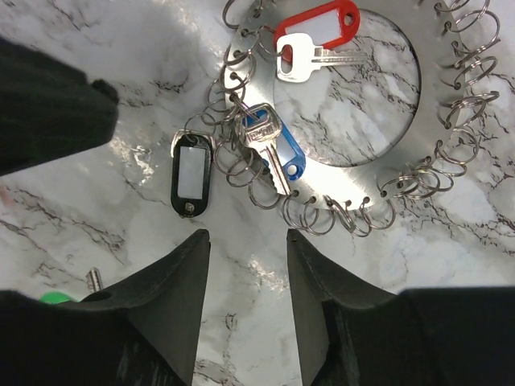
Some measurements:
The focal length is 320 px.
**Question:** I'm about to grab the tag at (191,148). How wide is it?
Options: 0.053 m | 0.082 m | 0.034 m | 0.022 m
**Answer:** 0.022 m

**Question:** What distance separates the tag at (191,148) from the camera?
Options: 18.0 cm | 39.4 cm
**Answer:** 18.0 cm

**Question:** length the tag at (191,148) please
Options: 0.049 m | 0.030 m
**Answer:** 0.049 m

